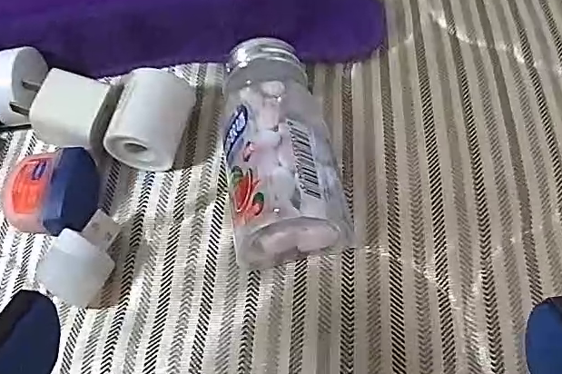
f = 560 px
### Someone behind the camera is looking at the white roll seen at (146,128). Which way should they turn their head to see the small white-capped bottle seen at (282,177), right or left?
Right.

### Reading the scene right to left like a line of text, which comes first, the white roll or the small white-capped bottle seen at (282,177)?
The small white-capped bottle.

